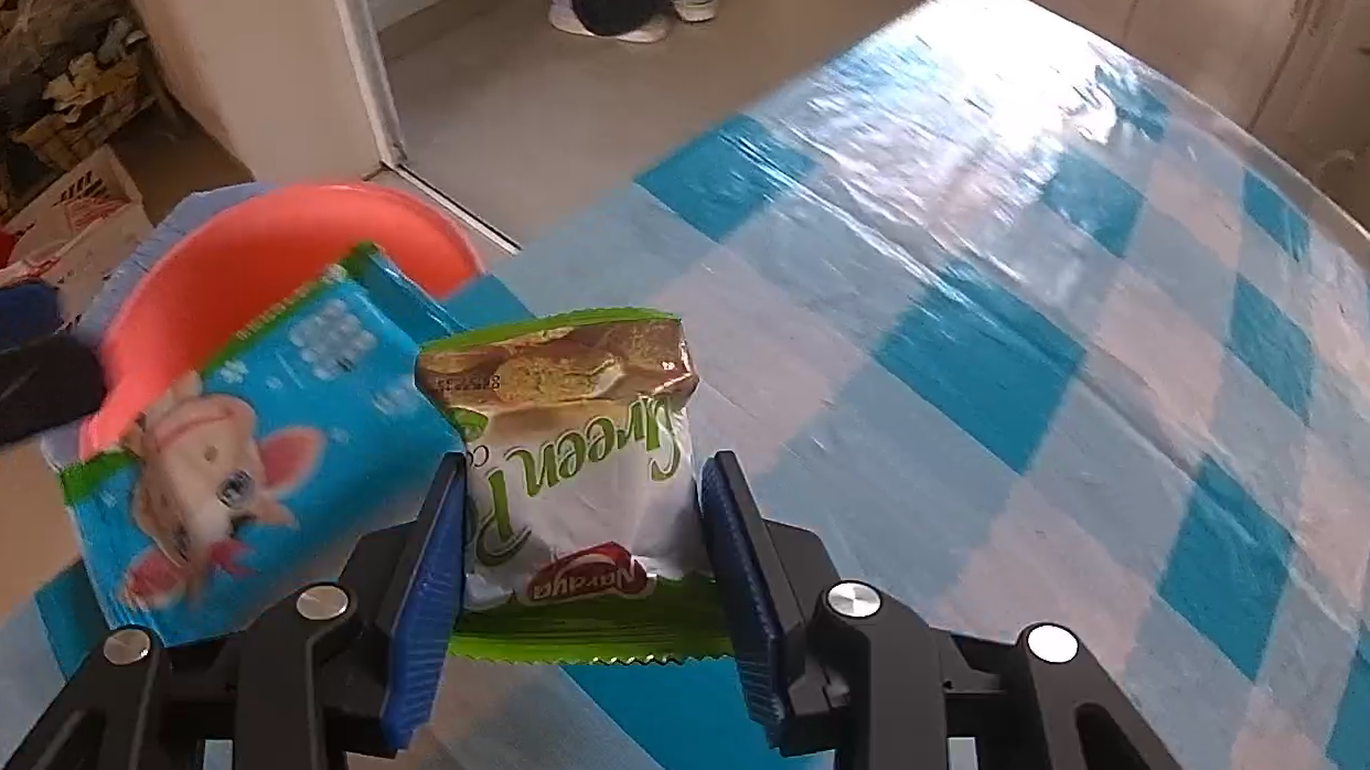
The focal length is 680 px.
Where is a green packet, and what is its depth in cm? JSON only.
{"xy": [584, 548], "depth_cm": 9.8}
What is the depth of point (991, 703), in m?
0.060
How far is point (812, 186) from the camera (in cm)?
21.6
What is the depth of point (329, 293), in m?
0.169
